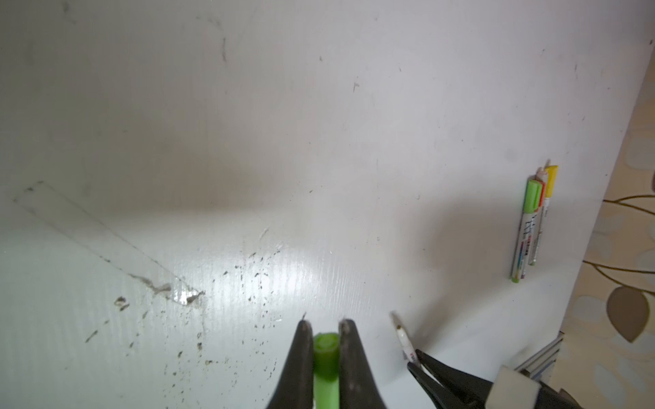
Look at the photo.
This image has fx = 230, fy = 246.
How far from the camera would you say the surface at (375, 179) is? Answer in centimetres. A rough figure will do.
18
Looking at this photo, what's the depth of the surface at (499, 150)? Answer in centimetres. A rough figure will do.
25
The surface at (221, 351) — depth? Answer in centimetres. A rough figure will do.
15
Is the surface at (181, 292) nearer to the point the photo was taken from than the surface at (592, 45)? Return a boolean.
true
